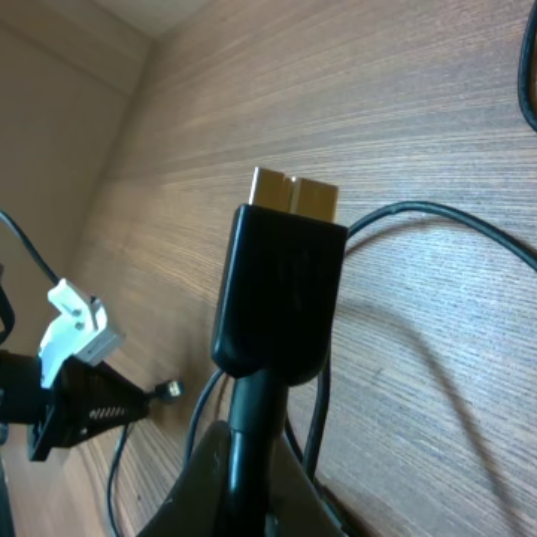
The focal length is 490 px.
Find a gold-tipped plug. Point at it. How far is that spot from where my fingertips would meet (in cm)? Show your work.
Where the fingertips would meet: pixel (244, 445), depth ≈ 9.5 cm
Gold-tipped plug: pixel (302, 196), depth ≈ 8.5 cm
Ahead = object depth - fingertip depth = 8.5 - 9.5 = -1.0 cm
Right of the fingertips ≈ 1.0 cm
Down from the fingertips ≈ -4.7 cm
Distance = sqrt(ahead^2 + right^2 + down^2) = sqrt((-1.0)^2 + 1.0^2 + (-4.7)^2) = 4.9 cm
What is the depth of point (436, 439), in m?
0.23
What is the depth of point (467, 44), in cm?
28.5
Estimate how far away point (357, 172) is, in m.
0.33
